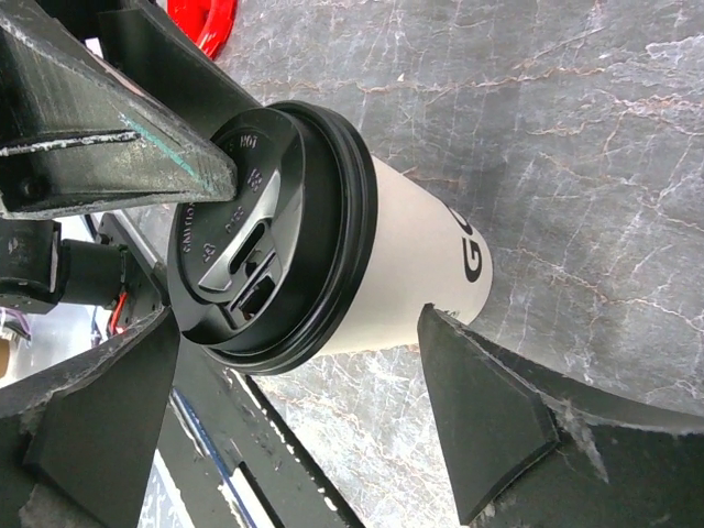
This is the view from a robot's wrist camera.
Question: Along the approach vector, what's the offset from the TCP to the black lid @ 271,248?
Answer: Still 0.008 m.

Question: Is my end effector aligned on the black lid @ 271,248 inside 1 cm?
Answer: No.

